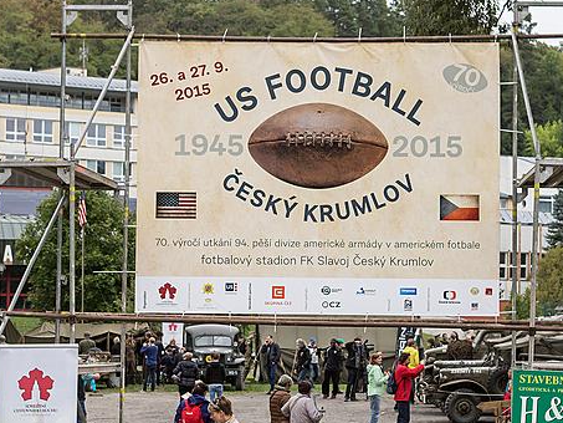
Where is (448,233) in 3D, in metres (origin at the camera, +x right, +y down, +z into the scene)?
(1.85, 0.24, 15.84)

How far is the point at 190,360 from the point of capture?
3427 cm

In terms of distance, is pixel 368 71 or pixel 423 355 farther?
pixel 423 355

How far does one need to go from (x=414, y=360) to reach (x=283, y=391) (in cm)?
761

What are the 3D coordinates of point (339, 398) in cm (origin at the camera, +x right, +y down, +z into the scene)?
(172, 551, 4201)

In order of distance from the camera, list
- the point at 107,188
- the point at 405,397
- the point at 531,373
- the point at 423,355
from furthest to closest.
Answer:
the point at 423,355, the point at 405,397, the point at 107,188, the point at 531,373

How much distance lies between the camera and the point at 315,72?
1608 centimetres

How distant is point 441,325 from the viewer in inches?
601

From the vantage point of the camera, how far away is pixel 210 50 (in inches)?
639

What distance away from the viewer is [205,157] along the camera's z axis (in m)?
16.1

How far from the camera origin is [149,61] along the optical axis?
16.2 meters

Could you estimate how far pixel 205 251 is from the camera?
1609 centimetres

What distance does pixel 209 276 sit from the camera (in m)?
16.1

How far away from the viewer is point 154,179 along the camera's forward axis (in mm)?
16185

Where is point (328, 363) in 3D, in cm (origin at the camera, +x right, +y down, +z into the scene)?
(138, 446, 4182)

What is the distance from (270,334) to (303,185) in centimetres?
3835

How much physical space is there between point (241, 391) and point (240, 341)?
5784 millimetres

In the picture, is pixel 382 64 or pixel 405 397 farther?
pixel 405 397

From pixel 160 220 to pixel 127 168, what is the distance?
79 cm

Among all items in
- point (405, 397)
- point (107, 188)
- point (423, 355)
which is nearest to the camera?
point (107, 188)

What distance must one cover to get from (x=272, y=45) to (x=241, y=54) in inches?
14.5

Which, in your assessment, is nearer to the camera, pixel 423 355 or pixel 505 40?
pixel 505 40

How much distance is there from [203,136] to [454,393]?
1881cm
